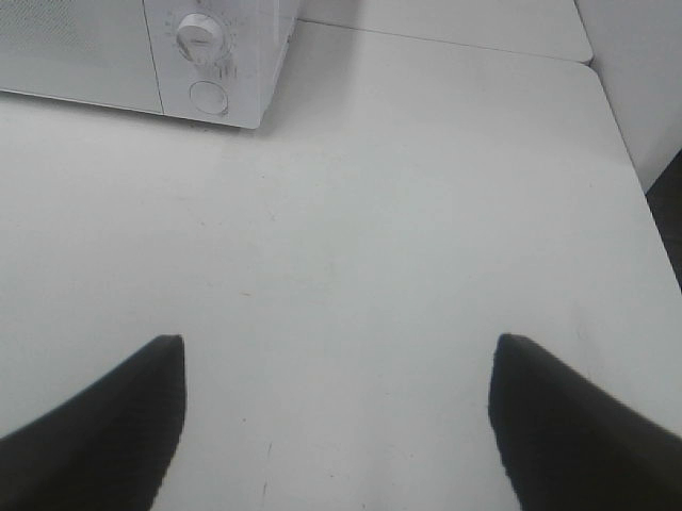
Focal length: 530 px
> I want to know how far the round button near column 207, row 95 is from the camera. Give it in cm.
Around 49.1 cm.
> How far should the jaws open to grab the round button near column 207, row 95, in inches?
Around 1.3 in, I'd say.
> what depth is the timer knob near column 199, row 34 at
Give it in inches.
The timer knob near column 199, row 34 sits about 16.8 in away.
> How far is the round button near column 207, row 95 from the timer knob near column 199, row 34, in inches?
Around 2.8 in.
